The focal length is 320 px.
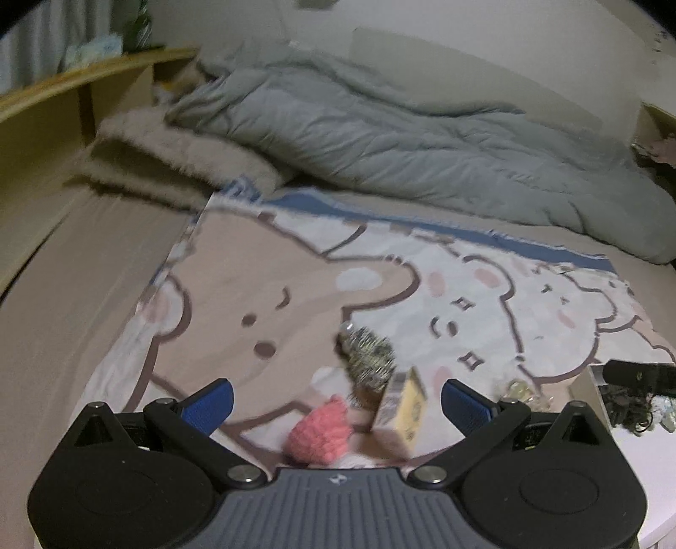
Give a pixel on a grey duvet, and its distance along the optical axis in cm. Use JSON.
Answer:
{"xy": [380, 139], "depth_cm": 61.5}

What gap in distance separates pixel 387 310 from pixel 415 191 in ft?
1.21

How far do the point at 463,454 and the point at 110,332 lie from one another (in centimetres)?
41.3

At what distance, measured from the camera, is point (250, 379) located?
1.029 feet

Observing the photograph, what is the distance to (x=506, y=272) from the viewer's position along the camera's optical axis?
1.627 feet

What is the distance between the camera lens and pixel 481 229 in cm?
61.8

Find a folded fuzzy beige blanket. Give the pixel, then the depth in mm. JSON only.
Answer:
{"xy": [177, 160], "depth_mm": 483}

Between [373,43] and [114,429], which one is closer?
[114,429]

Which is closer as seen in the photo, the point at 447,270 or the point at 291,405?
the point at 291,405

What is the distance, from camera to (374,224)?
51.5 cm

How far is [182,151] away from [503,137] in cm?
89.1

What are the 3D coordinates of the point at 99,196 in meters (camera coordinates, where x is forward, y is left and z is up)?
(0.515, 0.523, 0.247)

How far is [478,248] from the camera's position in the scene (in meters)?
0.53

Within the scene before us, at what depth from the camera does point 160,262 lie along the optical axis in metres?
0.43

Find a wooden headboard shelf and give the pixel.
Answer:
(76, 85)

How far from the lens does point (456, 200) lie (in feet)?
2.17

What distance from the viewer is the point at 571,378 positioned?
35.5cm

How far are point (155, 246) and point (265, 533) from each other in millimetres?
521

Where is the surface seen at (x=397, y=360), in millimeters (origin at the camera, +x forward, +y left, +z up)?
(356, -70, -60)

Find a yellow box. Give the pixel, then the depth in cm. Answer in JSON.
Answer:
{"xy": [407, 407], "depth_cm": 26.6}

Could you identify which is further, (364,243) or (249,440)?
(364,243)

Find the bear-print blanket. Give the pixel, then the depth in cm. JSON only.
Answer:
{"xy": [262, 295], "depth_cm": 40.1}
